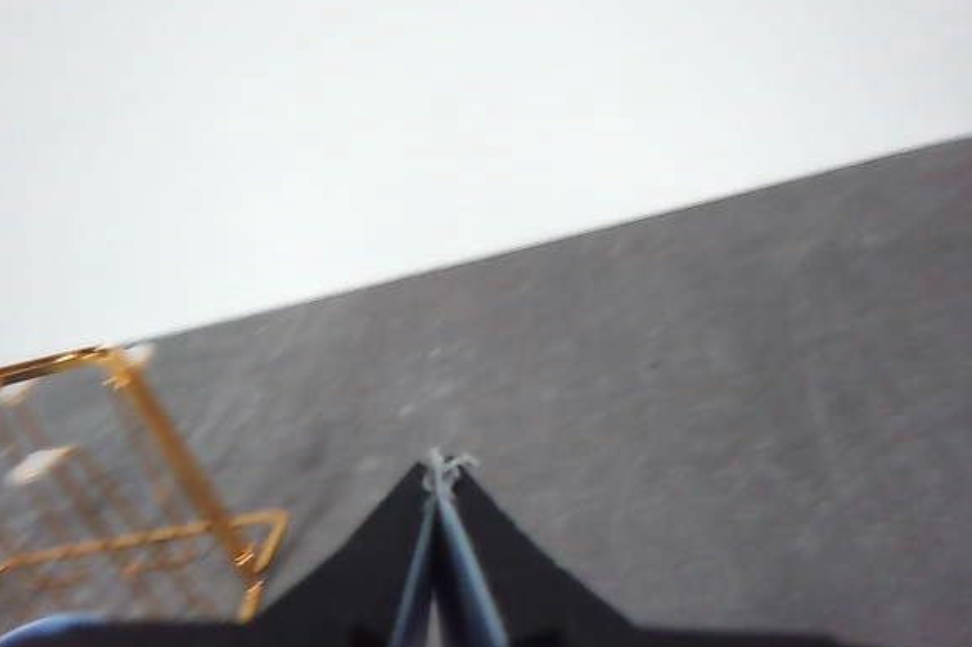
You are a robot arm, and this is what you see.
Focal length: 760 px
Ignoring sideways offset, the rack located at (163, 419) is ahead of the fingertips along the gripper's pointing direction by 25.7 cm.
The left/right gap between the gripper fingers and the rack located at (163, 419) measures 14.9 cm left.
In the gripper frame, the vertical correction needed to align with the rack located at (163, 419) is 11.8 cm down.
